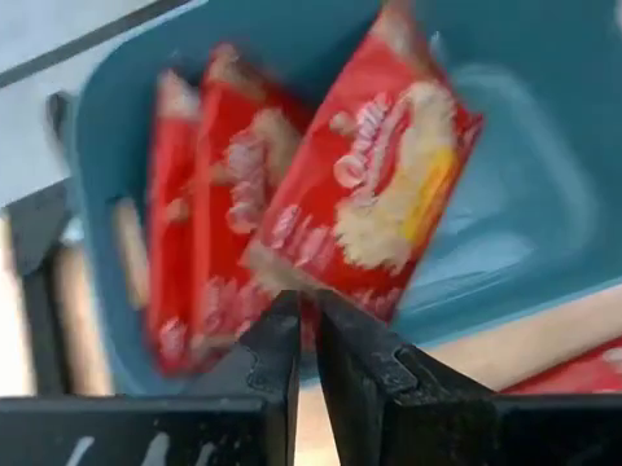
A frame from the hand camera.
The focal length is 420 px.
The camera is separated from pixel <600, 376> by 24 centimeters.
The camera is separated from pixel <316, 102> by 28 centimeters.
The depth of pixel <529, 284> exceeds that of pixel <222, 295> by 6 centimeters.
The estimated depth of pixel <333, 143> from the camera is 23 centimeters.
